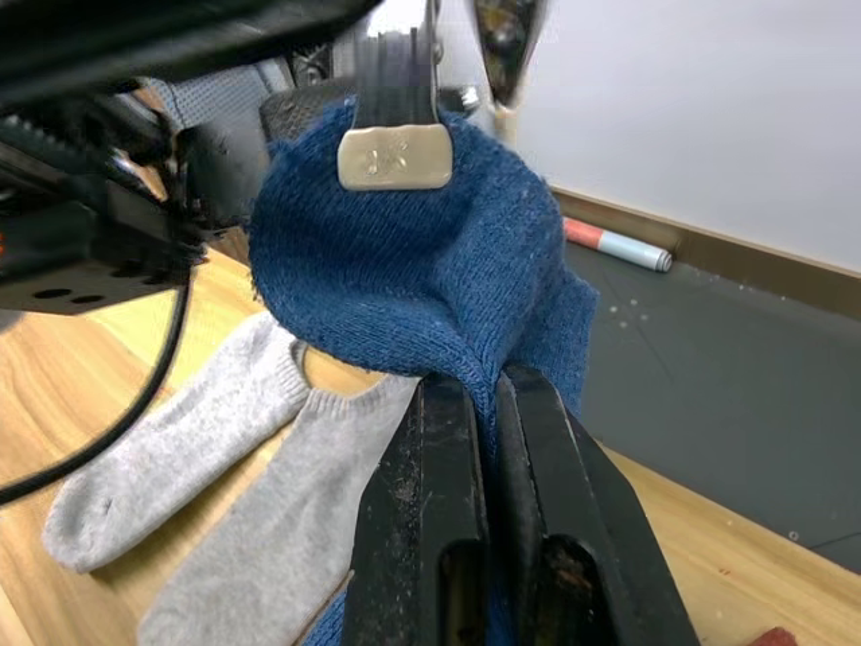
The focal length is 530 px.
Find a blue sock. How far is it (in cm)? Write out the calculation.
Pixel: (416, 276)
Opposite edges: (273, 162), (586, 352)
Apparent size = √((586 - 273)² + (352 - 162)²) = 366 px
Physical size ≈ 8.1 cm
Distance from the camera = focal length × physical size / apparent size = 530 × 8.1 / 366 = 11.7 cm
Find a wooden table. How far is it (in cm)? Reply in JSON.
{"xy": [81, 392], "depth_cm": 39.0}
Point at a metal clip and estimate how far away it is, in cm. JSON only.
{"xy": [394, 141], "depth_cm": 10.4}
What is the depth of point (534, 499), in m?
0.063
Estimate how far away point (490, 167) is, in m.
0.110
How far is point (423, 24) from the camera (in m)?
0.105
